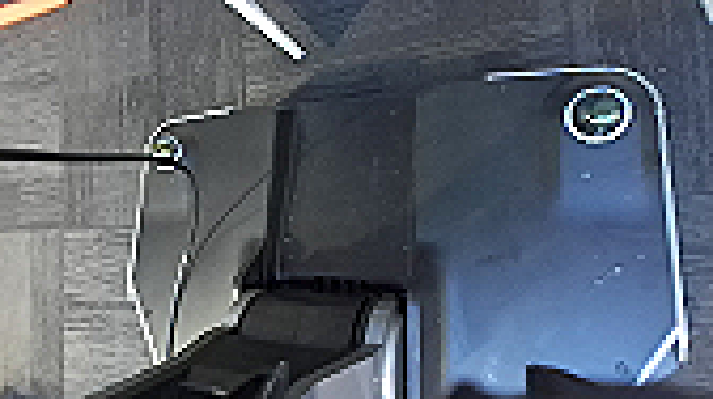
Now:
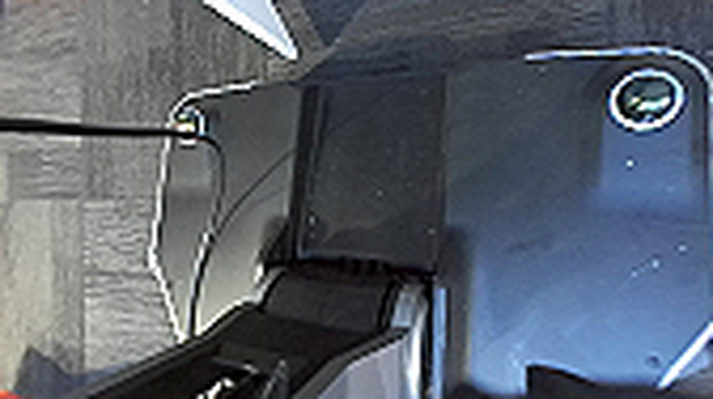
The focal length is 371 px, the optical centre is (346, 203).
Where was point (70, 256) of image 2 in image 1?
[48, 288]
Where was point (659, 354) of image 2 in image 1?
[625, 358]
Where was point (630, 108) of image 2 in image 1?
[583, 122]
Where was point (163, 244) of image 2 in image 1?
[141, 269]
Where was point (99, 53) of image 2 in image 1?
[81, 83]
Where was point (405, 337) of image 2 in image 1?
[377, 353]
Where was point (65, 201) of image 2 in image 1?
[45, 231]
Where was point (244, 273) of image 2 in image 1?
[219, 297]
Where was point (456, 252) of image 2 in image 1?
[429, 267]
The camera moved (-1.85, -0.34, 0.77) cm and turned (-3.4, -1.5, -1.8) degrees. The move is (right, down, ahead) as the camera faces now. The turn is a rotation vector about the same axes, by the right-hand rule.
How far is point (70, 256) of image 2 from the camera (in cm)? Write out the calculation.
Same point in image 1: (48, 288)
Lens distortion: small
Corrected for the turn = (48, 288) rotated by (3.4, 1.5, 1.8) degrees = (65, 255)
Shift in x = 65 − 70 = -5 px, too small to triangulate
Depth ≈ 105.4 cm
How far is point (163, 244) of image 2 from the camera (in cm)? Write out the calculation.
Same point in image 1: (141, 269)
Lens distortion: small
Corrected for the turn = (141, 269) rotated by (3.4, 1.5, 1.8) degrees = (154, 240)
Shift in x = 154 − 163 = -9 px, too small to triangulate
Depth ≈ 55.0 cm
